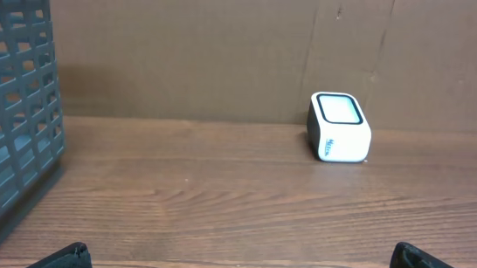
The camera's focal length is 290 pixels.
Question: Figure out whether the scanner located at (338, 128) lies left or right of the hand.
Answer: right

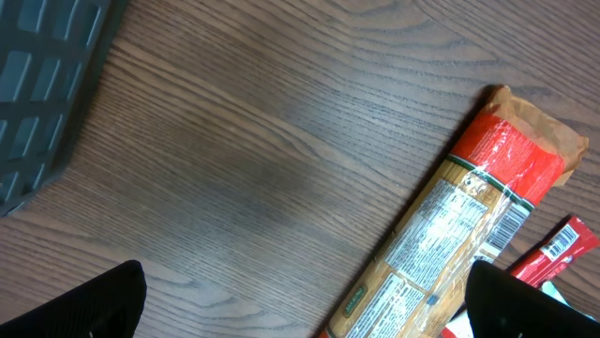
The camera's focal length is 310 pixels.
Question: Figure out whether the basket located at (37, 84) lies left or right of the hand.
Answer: left

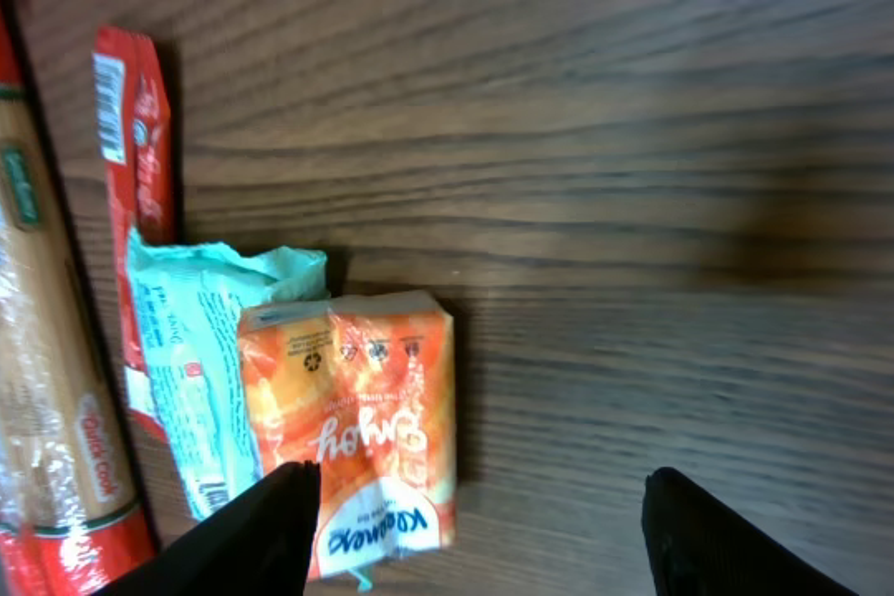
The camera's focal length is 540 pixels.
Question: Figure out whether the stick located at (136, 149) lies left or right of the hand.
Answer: left

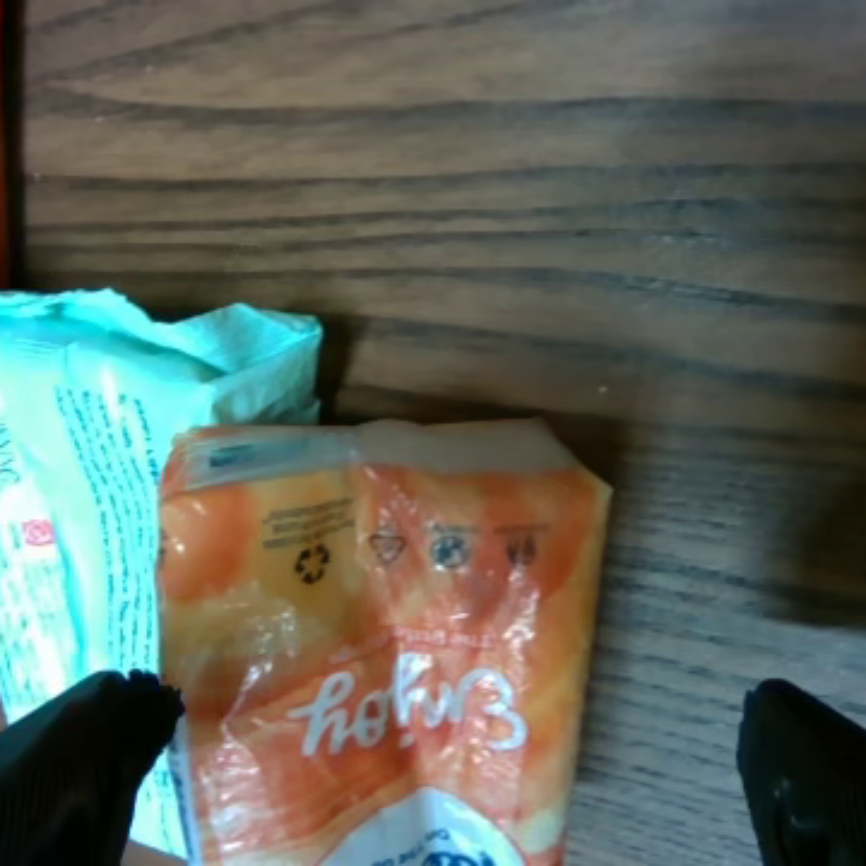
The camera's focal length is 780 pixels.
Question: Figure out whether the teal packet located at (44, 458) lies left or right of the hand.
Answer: left

